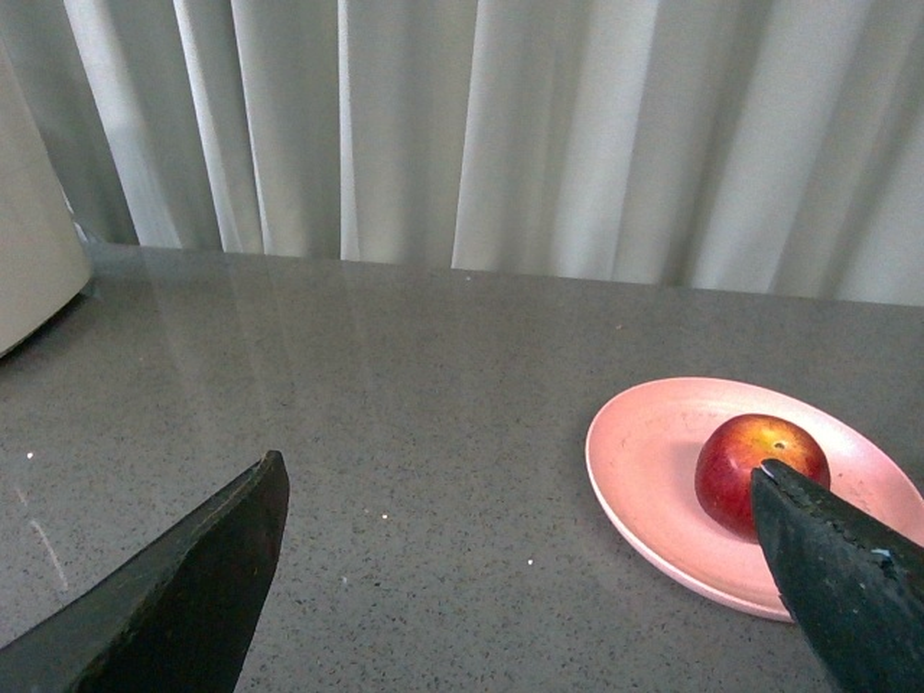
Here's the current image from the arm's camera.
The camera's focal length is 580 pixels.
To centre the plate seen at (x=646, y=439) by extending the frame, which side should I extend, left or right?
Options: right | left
right
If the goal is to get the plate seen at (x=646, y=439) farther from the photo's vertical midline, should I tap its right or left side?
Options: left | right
left
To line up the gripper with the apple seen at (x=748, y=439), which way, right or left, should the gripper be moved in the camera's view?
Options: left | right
right
